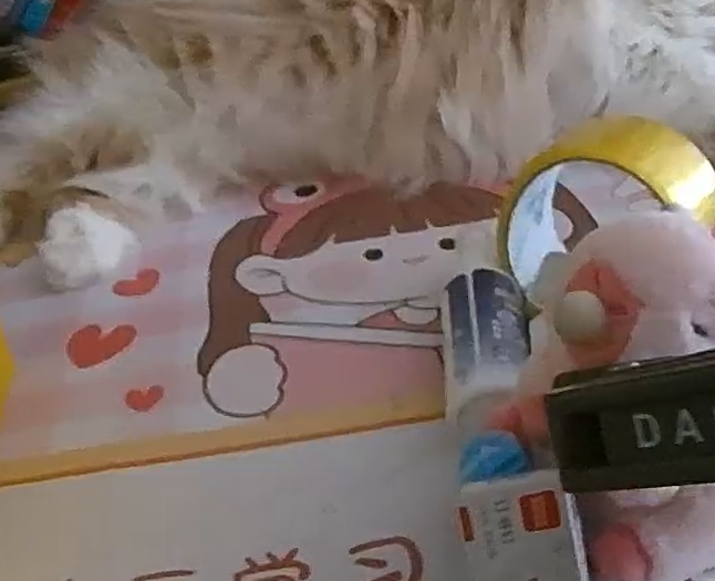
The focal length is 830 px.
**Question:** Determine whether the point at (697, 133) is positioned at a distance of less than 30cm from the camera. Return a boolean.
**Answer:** false

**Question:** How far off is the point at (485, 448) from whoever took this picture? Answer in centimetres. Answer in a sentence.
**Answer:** Along the camera's viewing axis, the point at (485, 448) is 23.6cm out.

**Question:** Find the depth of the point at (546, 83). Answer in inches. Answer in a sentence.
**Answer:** The estimated depth of the point at (546, 83) from the camera is 16.8in.

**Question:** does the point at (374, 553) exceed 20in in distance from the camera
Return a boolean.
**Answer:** false

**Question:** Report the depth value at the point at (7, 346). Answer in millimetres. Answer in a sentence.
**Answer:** In this image, the depth of the point at (7, 346) is roughly 350mm.

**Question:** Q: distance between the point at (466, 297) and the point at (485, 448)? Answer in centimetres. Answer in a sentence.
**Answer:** The point at (466, 297) and the point at (485, 448) are 8.7cm apart.

